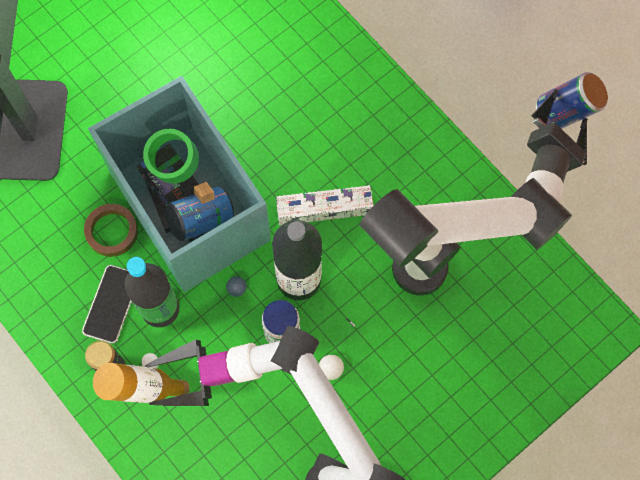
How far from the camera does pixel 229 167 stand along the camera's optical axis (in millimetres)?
2045

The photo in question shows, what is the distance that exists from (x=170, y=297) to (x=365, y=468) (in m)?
0.54

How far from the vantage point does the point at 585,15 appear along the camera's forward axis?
10.275ft

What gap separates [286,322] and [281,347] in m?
0.24

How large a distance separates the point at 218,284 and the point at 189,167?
0.844 ft

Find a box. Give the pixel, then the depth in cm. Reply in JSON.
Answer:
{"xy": [324, 204], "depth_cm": 213.2}

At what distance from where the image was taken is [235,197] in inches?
85.64

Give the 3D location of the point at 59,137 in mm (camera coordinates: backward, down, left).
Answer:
(-2205, -209, 531)

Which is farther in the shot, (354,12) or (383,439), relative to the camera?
(354,12)

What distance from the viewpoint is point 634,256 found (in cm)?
291.3

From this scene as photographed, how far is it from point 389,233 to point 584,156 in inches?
18.31

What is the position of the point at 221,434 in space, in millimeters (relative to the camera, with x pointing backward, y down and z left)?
(-2036, 366, 185)

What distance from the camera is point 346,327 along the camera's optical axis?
6.886 feet

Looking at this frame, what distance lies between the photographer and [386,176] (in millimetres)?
2194

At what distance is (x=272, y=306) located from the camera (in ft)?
6.52

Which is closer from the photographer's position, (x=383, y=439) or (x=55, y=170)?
(x=383, y=439)

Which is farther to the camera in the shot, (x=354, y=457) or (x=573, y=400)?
(x=573, y=400)

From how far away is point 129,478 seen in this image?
201.1cm
